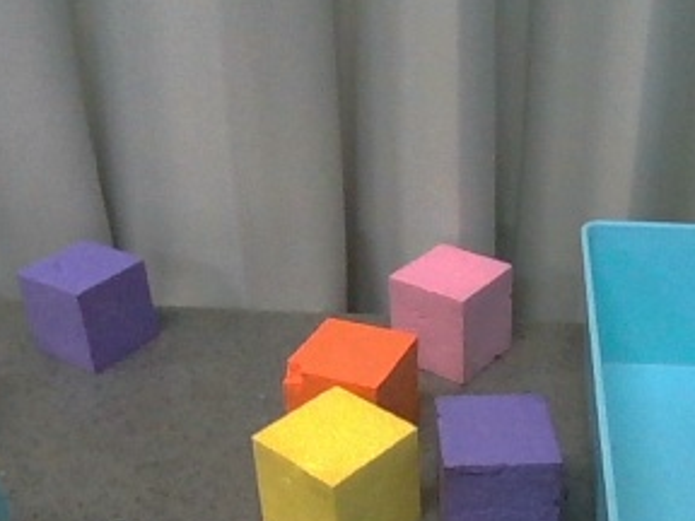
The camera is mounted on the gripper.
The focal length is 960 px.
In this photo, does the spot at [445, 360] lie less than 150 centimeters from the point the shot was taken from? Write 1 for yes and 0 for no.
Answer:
1
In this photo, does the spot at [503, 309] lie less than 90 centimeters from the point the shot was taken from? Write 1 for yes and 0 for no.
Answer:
1
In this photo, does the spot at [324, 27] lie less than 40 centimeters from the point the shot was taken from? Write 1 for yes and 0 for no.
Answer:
0
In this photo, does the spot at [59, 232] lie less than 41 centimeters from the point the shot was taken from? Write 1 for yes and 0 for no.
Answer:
0
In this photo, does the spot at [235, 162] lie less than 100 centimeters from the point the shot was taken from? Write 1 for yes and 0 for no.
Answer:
1
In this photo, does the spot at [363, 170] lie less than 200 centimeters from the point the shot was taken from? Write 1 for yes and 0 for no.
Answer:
1
